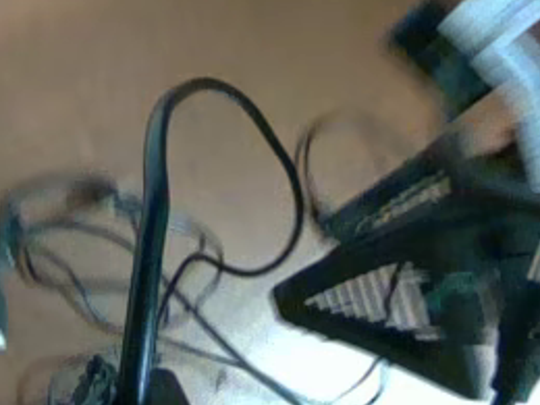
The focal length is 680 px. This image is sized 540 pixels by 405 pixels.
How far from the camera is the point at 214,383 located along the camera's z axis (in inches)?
18.95

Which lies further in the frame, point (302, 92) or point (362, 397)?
point (302, 92)

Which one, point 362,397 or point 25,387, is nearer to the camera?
point 25,387

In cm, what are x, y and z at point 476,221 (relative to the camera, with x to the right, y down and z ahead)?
(6.5, 0.6, 23.4)

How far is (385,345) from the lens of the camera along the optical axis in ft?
0.848

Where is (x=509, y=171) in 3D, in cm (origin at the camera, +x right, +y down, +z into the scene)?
(8.0, -1.1, 25.1)

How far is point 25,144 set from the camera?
0.438 m

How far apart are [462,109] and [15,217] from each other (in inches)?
11.48

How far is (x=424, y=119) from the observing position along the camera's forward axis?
67.0 centimetres

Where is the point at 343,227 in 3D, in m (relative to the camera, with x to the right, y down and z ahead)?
(0.035, 0.012, 0.351)

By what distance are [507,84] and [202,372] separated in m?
0.307

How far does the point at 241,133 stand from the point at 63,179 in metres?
0.156

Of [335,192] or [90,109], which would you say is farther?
[335,192]

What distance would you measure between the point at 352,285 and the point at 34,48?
31.1 cm

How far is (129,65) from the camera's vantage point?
49.9cm

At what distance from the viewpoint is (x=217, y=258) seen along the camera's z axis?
0.505 meters

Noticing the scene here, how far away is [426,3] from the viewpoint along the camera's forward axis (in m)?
0.249

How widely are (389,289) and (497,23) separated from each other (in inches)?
3.96

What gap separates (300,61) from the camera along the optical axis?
59.8 cm

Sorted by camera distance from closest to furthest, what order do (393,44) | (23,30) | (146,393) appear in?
1. (146,393)
2. (393,44)
3. (23,30)

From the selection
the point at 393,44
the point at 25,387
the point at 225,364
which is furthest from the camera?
the point at 225,364

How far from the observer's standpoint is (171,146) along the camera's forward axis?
0.503 meters
